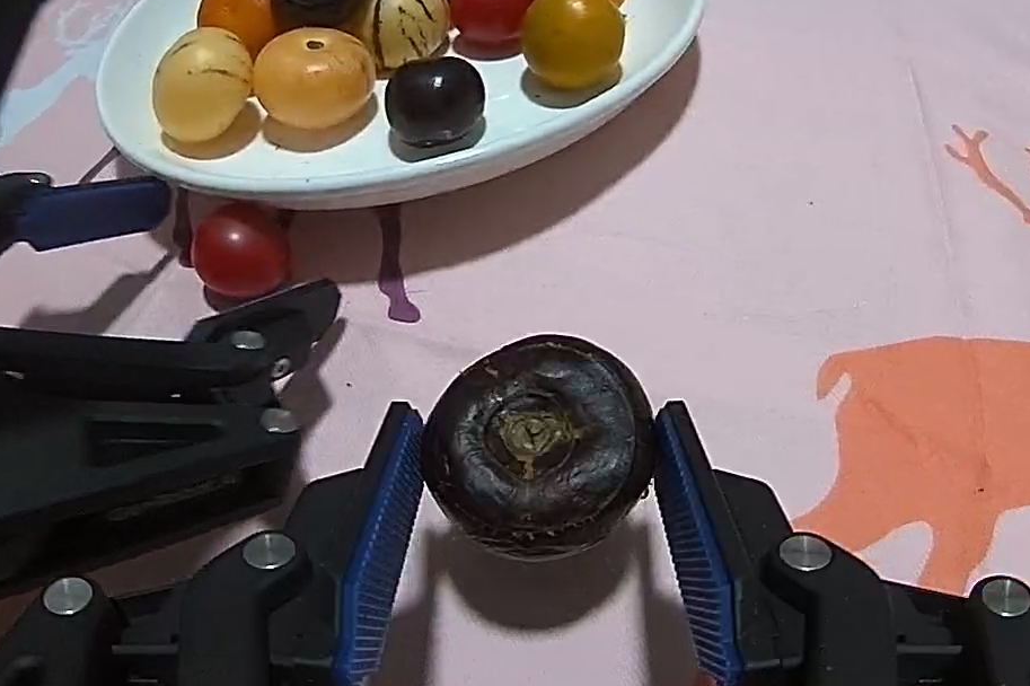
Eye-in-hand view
[request] With fingers that open to 20 millimeters, is the dark fruit at (538,446) narrow enough for the gripper to close around it?
(A) Yes
(B) No
[reply] B
[request] Compared to the red tomato at (238,243), does the dark fruit at (538,446) lie to the left or the right in this wrist-camera image?
(A) right
(B) left
[reply] A
[request] For the dark fruit at (538,446) to reach the red tomato at (238,243), which depth direction relative to the camera is needed: farther or closer?
(A) closer
(B) farther
[reply] B
[request] To get the red tomato at (238,243) to the dark fruit at (538,446), which way does it have to go in the frame: down or up?
(A) up
(B) down
[reply] B
